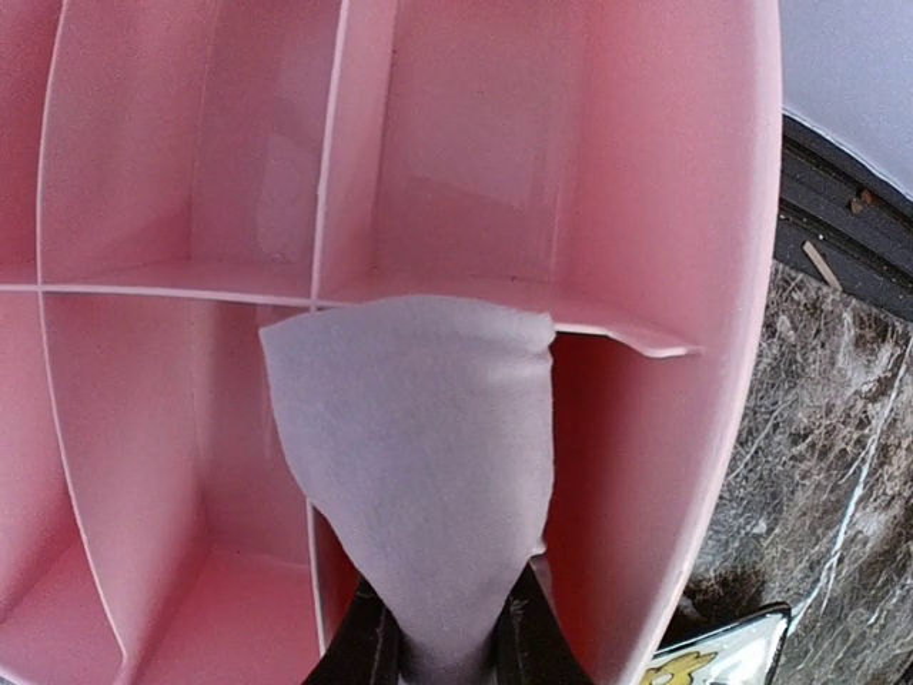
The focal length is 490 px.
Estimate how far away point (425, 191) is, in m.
0.128
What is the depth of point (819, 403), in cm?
15.3
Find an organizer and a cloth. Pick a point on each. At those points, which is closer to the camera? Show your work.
Organizer: pixel (223, 167), depth ~ 12.8 cm
Cloth: pixel (414, 400), depth ~ 6.4 cm
Comparison: 6.4 < 12.8
Closer to the camera: cloth
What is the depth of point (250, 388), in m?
0.143
